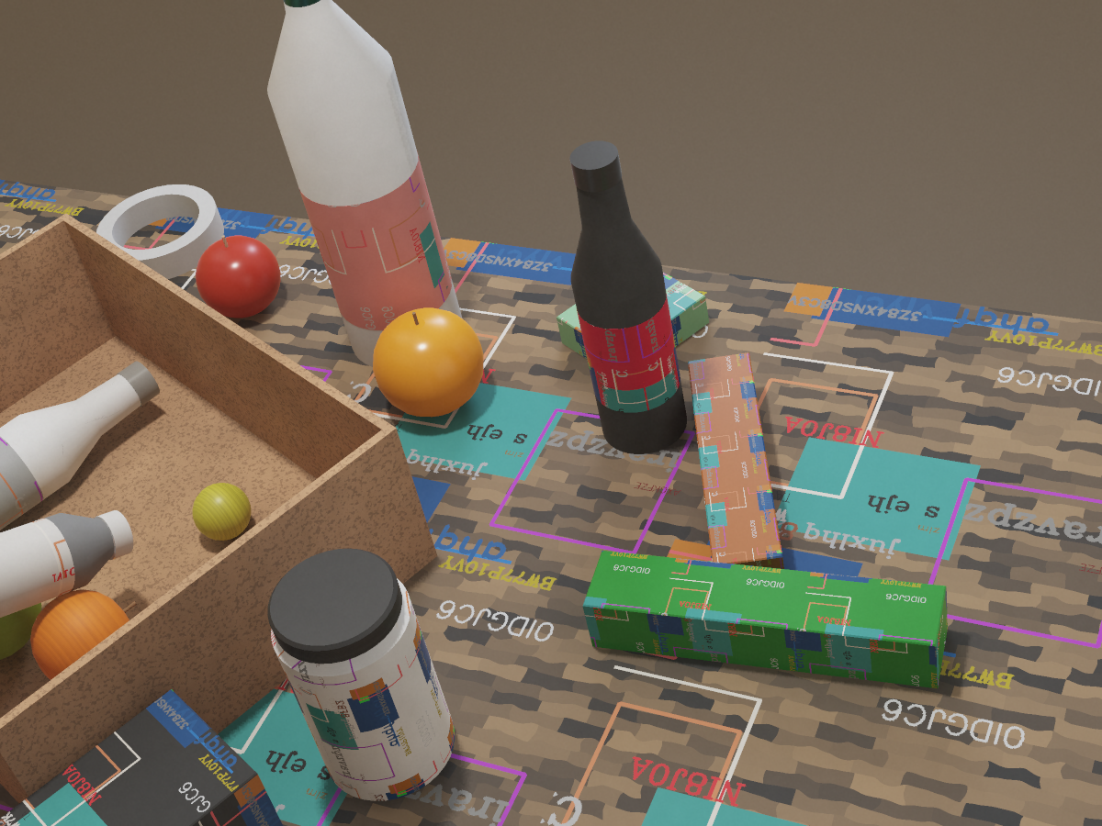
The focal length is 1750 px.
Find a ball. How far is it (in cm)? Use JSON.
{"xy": [221, 511], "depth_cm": 118.5}
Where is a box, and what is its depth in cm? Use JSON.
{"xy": [734, 463], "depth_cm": 113.4}
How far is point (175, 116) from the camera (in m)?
3.384
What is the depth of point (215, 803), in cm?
97.1
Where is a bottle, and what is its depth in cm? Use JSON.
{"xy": [62, 439], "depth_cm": 125.1}
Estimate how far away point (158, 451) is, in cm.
129.3
